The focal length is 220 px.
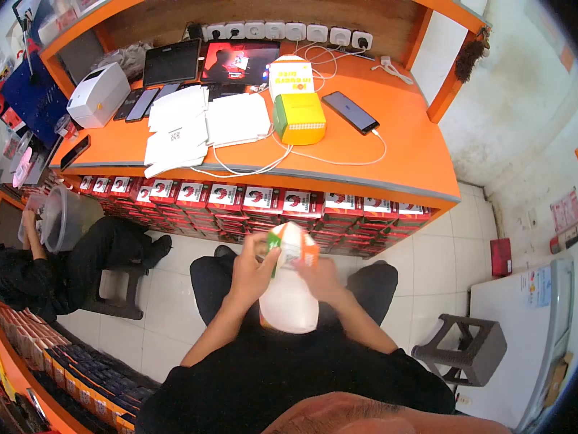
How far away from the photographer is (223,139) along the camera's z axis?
488 millimetres

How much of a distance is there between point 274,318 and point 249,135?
0.41 meters

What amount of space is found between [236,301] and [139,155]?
44.3cm

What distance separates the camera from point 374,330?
0.38 metres

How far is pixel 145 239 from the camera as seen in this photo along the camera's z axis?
3.425 ft

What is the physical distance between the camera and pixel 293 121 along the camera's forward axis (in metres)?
0.44

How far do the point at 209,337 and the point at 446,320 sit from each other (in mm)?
1359

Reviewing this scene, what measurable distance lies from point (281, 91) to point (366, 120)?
0.800 ft

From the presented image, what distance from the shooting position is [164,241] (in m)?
1.19

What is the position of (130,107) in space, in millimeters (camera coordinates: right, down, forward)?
(-539, -383, 549)

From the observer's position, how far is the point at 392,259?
1225mm

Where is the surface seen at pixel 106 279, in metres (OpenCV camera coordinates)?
(-1.036, 0.366, 0.912)

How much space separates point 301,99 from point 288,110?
4.8 cm

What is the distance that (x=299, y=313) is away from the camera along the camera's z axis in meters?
0.40

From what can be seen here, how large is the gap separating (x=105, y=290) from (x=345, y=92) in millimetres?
1567

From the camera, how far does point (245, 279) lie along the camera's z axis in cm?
38.0

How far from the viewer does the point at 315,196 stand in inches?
26.50

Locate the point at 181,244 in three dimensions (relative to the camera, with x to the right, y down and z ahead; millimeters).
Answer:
(-651, 170, 1227)
